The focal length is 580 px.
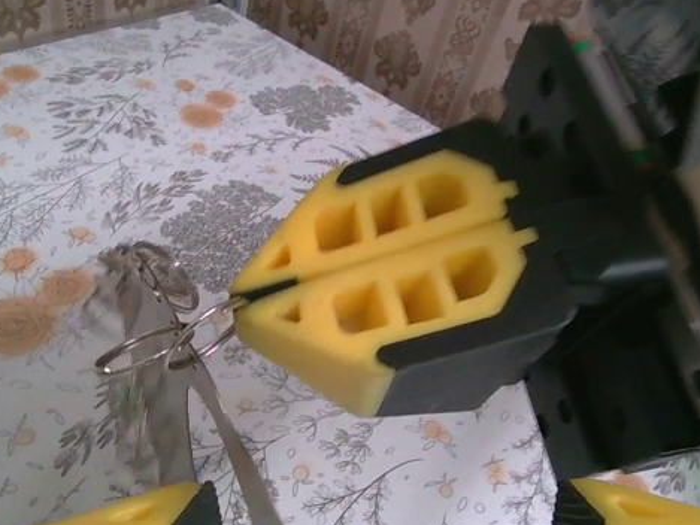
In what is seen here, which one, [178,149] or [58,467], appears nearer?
[58,467]

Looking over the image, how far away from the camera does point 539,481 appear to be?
1.200 ft

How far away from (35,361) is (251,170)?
0.825ft

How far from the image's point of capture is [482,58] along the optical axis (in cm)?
67.1

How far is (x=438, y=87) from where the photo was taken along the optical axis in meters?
0.719

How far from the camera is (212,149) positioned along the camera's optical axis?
53.6 cm

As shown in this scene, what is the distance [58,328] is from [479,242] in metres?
0.323

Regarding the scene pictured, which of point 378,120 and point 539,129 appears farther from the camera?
point 378,120

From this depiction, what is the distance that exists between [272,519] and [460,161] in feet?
0.824

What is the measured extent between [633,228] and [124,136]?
1.598 ft

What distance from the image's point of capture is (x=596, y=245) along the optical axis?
112 mm

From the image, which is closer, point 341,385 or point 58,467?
point 341,385

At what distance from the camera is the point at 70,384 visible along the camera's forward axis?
1.110ft

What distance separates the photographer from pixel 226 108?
1.942ft

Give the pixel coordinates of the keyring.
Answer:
(163, 334)

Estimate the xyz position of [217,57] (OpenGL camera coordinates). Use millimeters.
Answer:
(-146, 227, -663)

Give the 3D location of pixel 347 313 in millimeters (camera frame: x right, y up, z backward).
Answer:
(-1, -11, -126)

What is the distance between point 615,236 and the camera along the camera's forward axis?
0.113 metres
